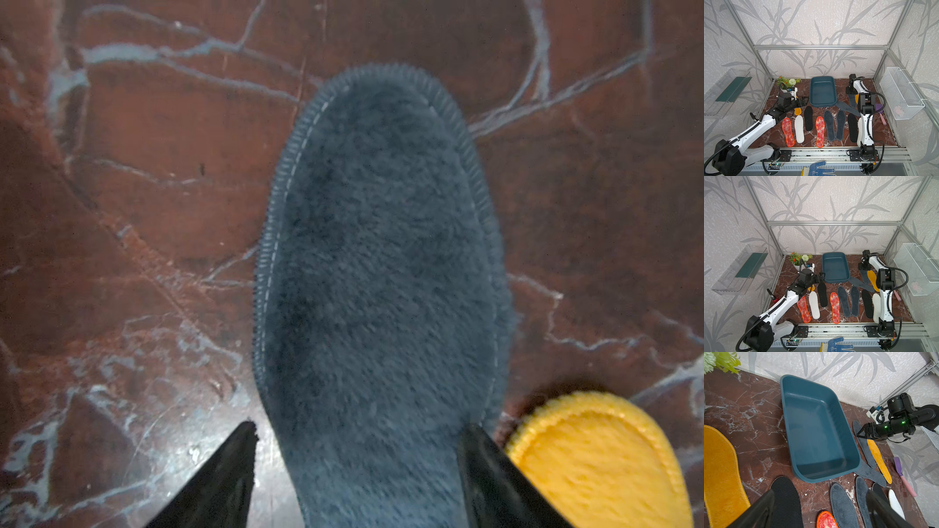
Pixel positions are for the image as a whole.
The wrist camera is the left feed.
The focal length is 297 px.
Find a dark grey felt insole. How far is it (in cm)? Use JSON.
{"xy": [381, 256], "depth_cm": 9.4}
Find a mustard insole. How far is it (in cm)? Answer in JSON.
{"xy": [597, 456], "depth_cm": 10.1}
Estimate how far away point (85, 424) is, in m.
0.11
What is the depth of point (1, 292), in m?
0.10
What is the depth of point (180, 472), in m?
0.11
